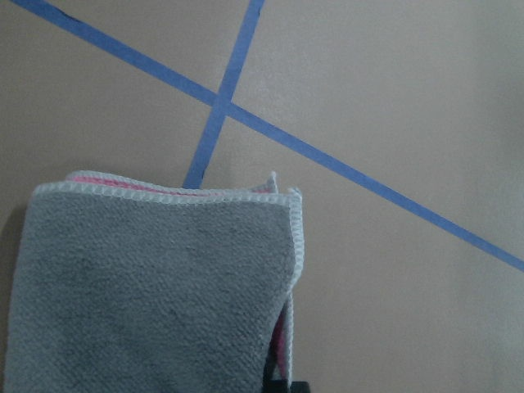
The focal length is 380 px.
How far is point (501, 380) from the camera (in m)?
0.321
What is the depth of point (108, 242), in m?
0.172
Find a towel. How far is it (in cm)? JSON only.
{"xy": [151, 288], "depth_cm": 16.6}
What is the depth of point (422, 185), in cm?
32.0
